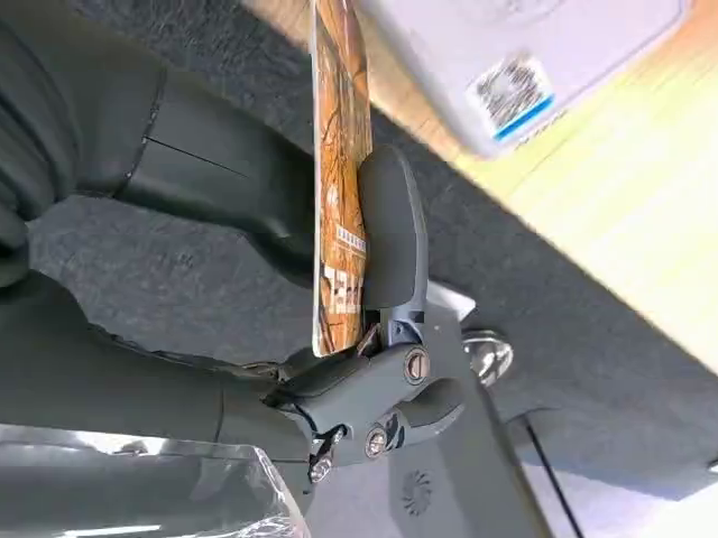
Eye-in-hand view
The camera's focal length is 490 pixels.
| camera-to-spot at x=661, y=170 distance | 9 inches. |
| camera-to-spot at x=604, y=389 distance | 80 inches. |
| camera-to-spot at x=273, y=104 distance | 36 inches. |
| camera-to-spot at x=466, y=473 distance | 39 inches. |
